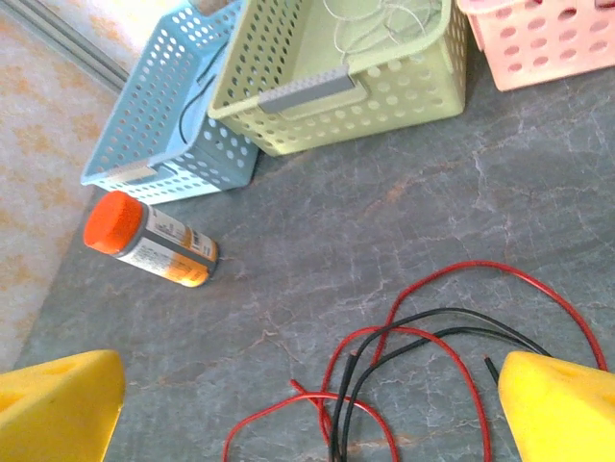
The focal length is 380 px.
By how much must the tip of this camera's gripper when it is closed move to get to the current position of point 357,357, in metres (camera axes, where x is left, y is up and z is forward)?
(-0.029, -0.048, 0.147)

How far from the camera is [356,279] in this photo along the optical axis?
0.277 metres

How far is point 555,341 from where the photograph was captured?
0.195m

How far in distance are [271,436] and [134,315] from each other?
23.1cm

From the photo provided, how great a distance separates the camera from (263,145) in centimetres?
36.6

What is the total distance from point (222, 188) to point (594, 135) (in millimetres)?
320

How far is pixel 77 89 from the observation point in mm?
690

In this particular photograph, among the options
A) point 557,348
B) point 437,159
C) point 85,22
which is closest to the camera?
point 557,348

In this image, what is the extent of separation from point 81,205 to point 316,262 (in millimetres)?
572

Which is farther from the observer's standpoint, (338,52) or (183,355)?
(338,52)

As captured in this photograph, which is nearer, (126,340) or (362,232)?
(362,232)

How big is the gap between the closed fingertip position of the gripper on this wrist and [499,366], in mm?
156

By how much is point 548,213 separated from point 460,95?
0.342 ft

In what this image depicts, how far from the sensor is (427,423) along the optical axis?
21.1 cm

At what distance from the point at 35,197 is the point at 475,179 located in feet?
2.237

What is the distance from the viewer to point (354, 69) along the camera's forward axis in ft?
0.805

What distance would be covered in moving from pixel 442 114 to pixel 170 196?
0.317 metres

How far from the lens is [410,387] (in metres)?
0.224

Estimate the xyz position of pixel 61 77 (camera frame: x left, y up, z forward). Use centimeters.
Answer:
(44.9, 27.0, 67.0)

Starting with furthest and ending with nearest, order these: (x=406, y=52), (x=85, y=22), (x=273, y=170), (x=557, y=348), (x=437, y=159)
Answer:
(x=85, y=22), (x=273, y=170), (x=437, y=159), (x=406, y=52), (x=557, y=348)

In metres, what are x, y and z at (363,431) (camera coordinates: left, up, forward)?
(-0.032, -0.125, 0.229)

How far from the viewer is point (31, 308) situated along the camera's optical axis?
0.605 m

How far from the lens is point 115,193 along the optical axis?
31.0 centimetres

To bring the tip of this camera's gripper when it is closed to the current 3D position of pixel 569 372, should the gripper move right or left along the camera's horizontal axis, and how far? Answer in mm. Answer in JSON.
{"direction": "right", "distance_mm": 54}

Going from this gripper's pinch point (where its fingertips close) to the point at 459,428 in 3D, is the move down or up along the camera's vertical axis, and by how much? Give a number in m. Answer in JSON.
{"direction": "down", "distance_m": 0.074}

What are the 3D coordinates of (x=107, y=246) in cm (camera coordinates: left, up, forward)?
(16.3, -1.5, 29.7)

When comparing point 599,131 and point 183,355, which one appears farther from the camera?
point 183,355
